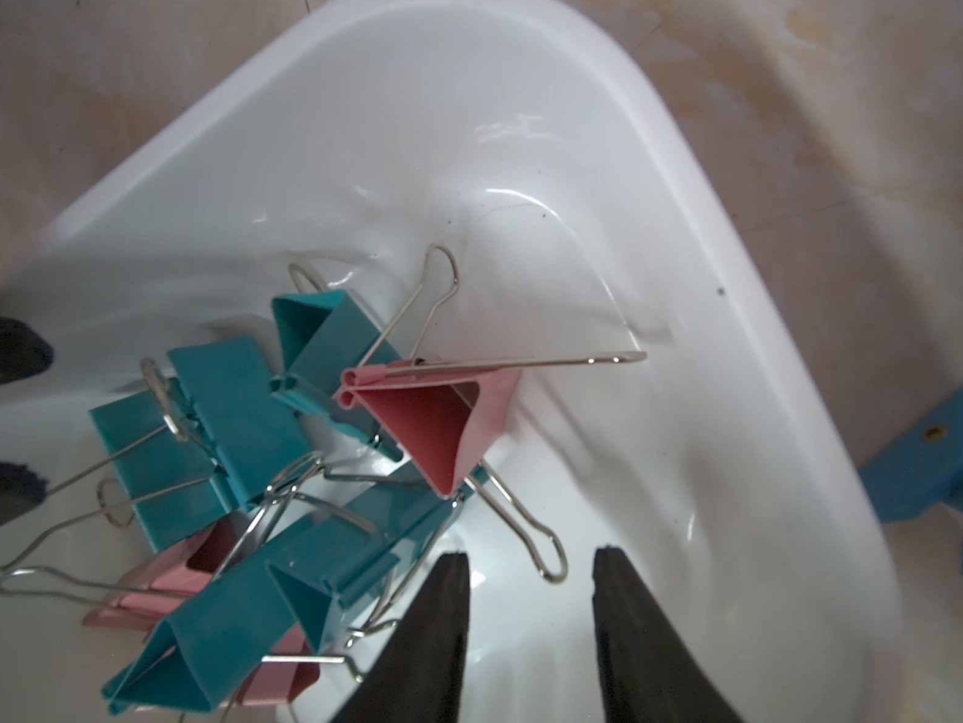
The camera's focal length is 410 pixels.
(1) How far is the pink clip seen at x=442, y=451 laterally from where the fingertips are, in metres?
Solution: To line the gripper up with the pink clip seen at x=442, y=451, it needs to move 0.02 metres to the left.
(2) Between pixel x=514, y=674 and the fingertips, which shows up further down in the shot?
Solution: Pixel x=514, y=674 is further down in the shot.
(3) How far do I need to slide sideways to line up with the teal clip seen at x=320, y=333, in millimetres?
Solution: To be in line with the teal clip seen at x=320, y=333, the fingertips should slide 49 millimetres to the left.
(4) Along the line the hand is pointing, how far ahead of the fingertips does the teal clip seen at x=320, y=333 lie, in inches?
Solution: Along the tool axis, the teal clip seen at x=320, y=333 sits beyond the tool tip by 1 inch.
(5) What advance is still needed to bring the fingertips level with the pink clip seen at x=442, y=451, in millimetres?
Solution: Along the gripper's pointing direction, the pink clip seen at x=442, y=451 lies ahead of the fingertips by 12 millimetres.
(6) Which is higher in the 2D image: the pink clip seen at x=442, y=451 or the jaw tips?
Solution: In the 2D image, the pink clip seen at x=442, y=451 appears higher than the jaw tips.
